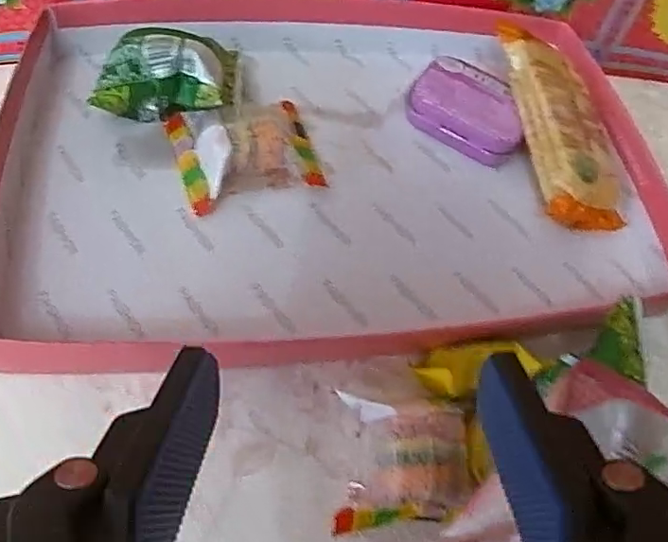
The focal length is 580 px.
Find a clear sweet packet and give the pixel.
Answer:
[250,151]

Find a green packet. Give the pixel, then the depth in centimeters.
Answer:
[159,76], 21.7 centimeters

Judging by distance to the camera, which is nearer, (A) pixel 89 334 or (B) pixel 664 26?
(A) pixel 89 334

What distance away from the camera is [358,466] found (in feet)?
0.610

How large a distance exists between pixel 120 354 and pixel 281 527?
0.243ft

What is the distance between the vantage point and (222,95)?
224 millimetres

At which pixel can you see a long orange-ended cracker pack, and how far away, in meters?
(561, 134), 0.233 meters

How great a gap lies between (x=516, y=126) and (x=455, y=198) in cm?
4.7

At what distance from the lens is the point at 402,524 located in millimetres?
178

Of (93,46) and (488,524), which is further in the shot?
(93,46)

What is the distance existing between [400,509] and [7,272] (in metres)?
0.162

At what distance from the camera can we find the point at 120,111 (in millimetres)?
218

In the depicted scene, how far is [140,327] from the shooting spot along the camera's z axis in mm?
197

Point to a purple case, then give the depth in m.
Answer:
[464,114], 0.251 m

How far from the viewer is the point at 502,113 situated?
25.6 centimetres

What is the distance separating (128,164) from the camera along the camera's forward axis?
0.229m

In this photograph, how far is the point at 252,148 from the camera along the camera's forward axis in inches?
8.72

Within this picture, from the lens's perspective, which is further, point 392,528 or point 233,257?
point 233,257

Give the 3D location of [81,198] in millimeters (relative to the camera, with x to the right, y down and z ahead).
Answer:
(-102, -28, 217)

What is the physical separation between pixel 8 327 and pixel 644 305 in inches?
9.66

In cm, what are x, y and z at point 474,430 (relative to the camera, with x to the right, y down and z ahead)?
(4.4, 5.1, 17.5)
